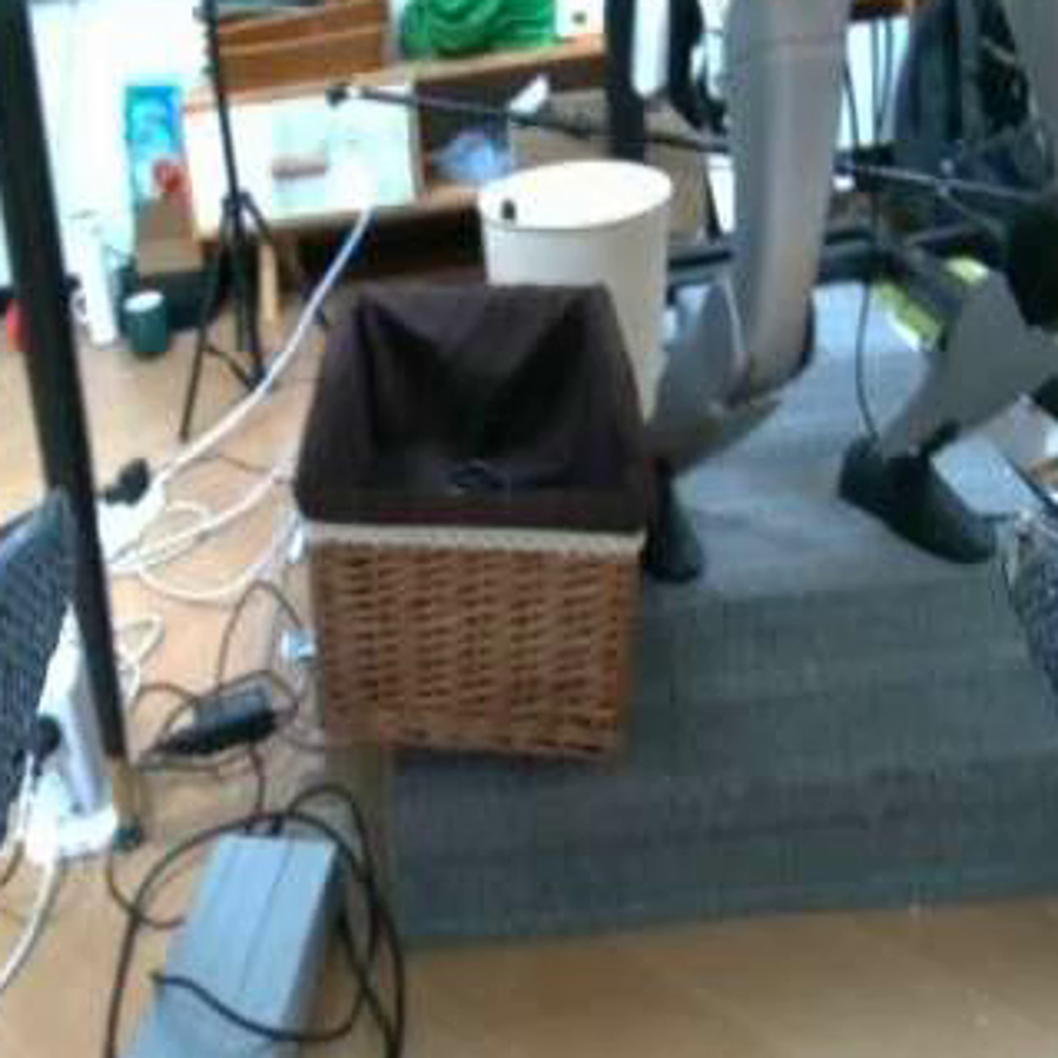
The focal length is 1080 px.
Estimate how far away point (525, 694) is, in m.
1.016
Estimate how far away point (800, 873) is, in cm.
100.5
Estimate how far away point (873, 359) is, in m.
1.626
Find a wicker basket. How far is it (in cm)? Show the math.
Location: (465, 635)
Edge pixels: (318, 633), (633, 647)
Size in pixels = sqrt((633 - 318)**2 + (647 - 633)**2) = 315 px
True size ~ 29.1 cm
Distance = focal length * true size / size in pixels = 1080 * 29.1 / 315 = 99.8 cm
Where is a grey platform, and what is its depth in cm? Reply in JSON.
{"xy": [847, 741], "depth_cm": 101.1}
